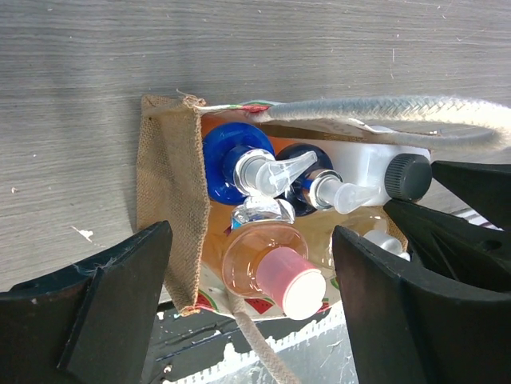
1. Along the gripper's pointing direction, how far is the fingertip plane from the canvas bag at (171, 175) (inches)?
3.3
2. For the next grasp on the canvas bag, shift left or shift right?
left
